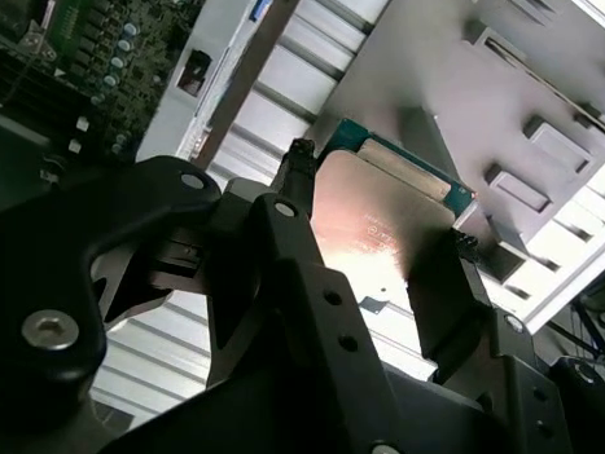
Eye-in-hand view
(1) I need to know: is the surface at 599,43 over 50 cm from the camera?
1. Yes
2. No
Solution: 2
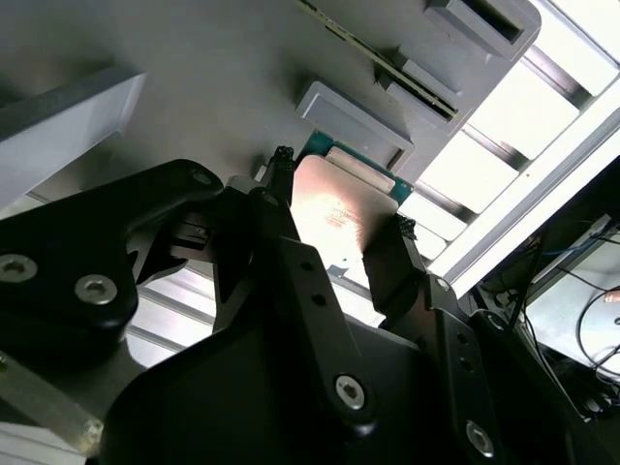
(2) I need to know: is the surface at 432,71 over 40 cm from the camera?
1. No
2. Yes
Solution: 1
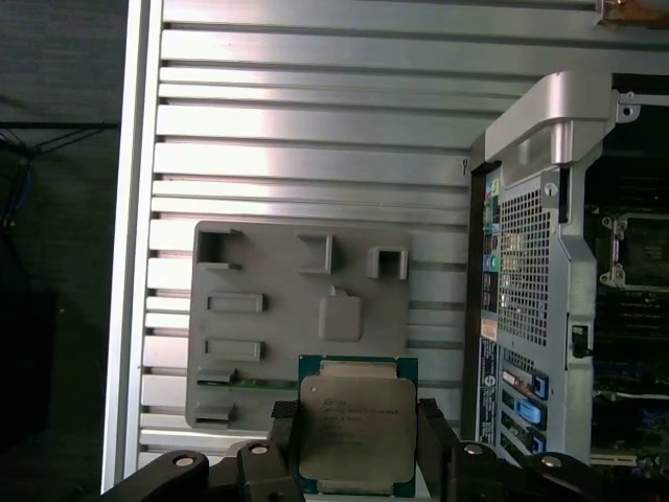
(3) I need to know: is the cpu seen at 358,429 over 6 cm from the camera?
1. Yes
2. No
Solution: 1
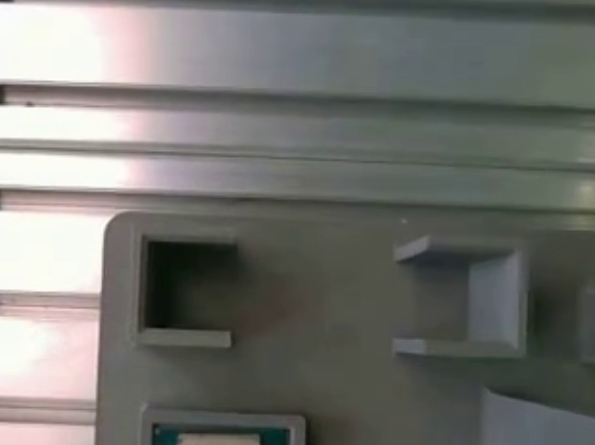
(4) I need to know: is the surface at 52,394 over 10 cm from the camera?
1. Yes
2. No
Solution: 1
